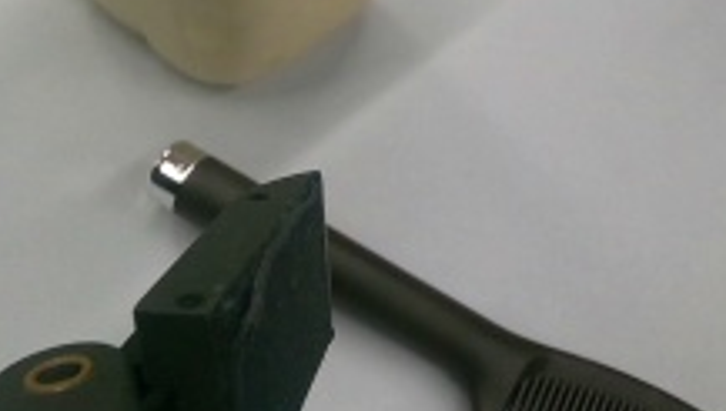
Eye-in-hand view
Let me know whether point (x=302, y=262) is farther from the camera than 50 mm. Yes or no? Yes
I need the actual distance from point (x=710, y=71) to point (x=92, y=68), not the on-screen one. Roughly 235 mm
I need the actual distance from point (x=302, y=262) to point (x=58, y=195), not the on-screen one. Roughly 146 mm
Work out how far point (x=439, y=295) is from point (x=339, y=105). Roughly 80 mm
